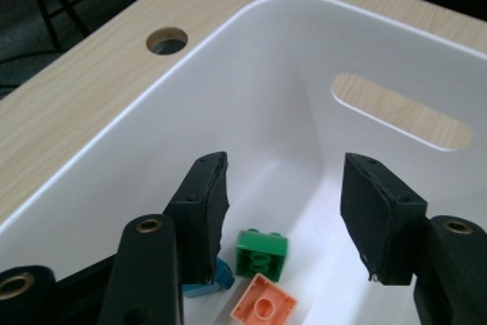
the green brick located at (263, 251) - width: 3.2 cm
depth reading for the orange brick located at (265, 306): 18.9 cm
line length the orange brick located at (265, 306) to the green brick located at (263, 251): 3.7 cm
the green brick located at (263, 251) depth (from camera): 18.6 cm
